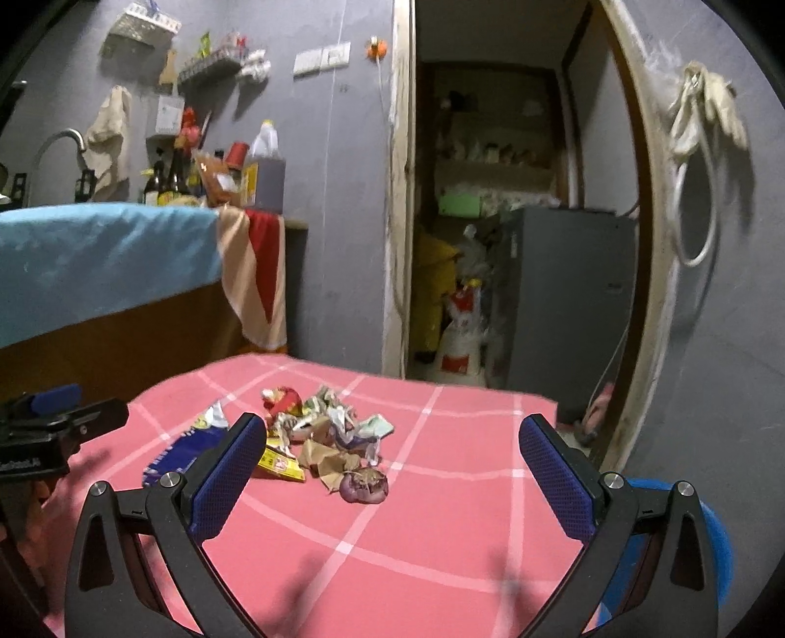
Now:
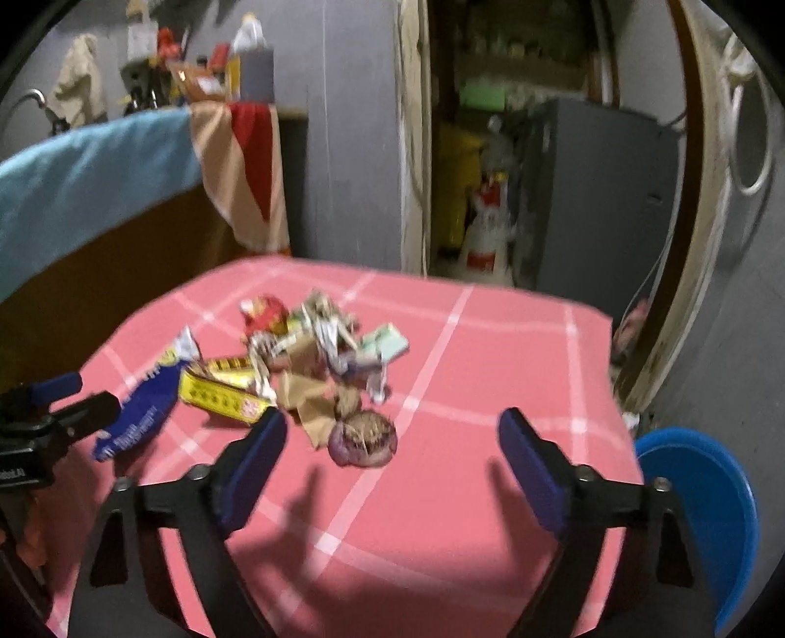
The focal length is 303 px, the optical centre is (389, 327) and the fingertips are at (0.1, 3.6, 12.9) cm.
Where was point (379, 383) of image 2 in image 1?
[374, 451]
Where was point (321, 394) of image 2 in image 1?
[334, 456]
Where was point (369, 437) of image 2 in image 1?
[370, 481]
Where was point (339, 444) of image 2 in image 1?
[349, 487]
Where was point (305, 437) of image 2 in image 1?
[322, 485]
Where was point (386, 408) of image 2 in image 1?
[379, 468]
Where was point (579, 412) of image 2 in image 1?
[518, 465]
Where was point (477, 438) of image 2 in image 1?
[447, 486]
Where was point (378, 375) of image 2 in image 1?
[373, 445]
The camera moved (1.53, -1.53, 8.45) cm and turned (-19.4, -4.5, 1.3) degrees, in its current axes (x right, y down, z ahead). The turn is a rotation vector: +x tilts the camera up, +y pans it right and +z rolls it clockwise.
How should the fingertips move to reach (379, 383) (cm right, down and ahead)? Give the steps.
Same point in image 1: (374, 451)
Lens distortion: too large to triangulate
Estimated depth ≈ 18.3 cm
Right of the camera = (x - centre x) * depth / focal length = (379 - 389) * 18.3 / 303 = -0.6 cm
Down from the camera = (y - centre y) * depth / focal length = (383 - 327) * 18.3 / 303 = 3.4 cm
Offset = (right, down, depth) - fingertips = (-0.6, 3.4, 18.3) - (0.1, 3.6, 12.9) = (-0.7, -0.2, 5.4) cm
Would the fingertips close on that exact spot? no
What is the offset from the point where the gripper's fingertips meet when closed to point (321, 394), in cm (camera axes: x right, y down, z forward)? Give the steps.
Same point in image 1: (334, 456)
Lens distortion: too large to triangulate
Estimated depth ≈ 16.9 cm
Right of the camera ≈ -3.9 cm
Down from the camera ≈ 3.9 cm
Offset = (right, down, depth) - fingertips = (-3.9, 3.9, 16.9) - (0.1, 3.6, 12.9) = (-4.0, 0.3, 4.0) cm
Would the fingertips close on that exact spot? no
